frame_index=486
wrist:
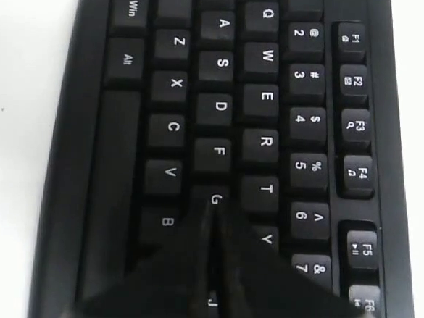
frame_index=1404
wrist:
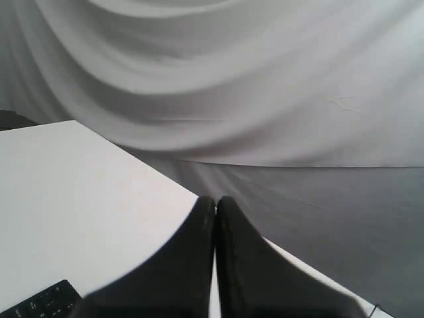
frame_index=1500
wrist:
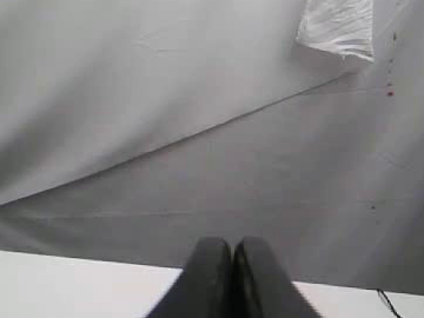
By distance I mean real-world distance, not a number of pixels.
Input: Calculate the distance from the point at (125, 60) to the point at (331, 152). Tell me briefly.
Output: Straight line: 0.475 m.
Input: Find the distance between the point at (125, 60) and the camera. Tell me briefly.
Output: 1.219 m from the camera.
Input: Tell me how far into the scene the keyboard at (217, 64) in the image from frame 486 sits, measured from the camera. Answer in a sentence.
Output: It's 0.150 m away.
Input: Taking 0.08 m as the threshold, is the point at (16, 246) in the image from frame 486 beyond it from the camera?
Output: Yes
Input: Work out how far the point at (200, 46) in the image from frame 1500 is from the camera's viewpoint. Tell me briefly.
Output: Close to 1.186 m.
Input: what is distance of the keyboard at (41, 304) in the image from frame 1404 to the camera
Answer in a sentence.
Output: I'd estimate 0.476 m.
